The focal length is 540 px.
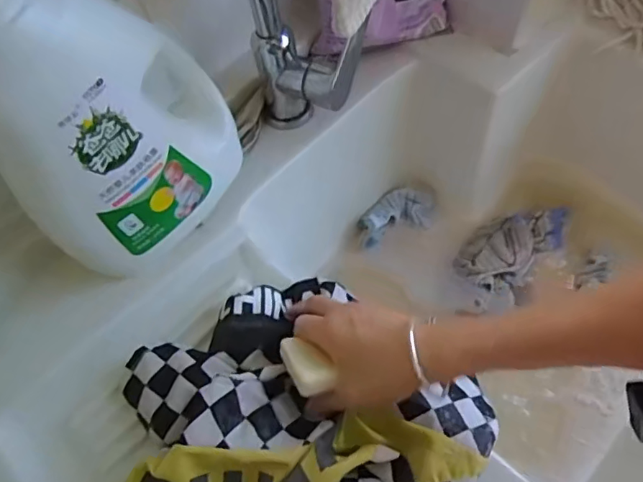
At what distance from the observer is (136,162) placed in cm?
39.2

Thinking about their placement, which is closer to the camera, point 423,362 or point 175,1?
point 423,362

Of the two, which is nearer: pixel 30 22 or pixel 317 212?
pixel 30 22

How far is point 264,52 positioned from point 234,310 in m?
0.239

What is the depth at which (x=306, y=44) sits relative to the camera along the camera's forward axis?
59.8cm

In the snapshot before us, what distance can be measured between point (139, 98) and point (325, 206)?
13.34 inches

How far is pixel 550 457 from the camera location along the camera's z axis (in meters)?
0.557

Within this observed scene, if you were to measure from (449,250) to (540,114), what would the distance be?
204 millimetres

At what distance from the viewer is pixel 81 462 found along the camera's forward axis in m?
0.430

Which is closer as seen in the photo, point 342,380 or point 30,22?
point 30,22

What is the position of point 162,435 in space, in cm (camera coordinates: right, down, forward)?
(-11.8, 14.5, 40.0)

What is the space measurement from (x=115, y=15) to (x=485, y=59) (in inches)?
15.97

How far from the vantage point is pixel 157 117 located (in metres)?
0.390

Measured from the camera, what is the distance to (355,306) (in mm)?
385

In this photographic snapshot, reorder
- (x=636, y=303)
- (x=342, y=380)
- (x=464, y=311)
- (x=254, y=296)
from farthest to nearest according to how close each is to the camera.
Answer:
1. (x=464, y=311)
2. (x=254, y=296)
3. (x=342, y=380)
4. (x=636, y=303)

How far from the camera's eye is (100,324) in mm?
475

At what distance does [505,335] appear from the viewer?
1.033 feet

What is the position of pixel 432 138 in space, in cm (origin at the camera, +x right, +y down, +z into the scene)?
(14.0, -12.9, 67.9)

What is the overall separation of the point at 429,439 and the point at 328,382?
0.089m

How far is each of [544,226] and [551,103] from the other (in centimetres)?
15.2

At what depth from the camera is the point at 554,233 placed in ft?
2.230

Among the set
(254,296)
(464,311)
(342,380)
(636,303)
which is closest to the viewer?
(636,303)

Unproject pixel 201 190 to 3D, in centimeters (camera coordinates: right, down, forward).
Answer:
(-10.3, -4.3, 46.1)
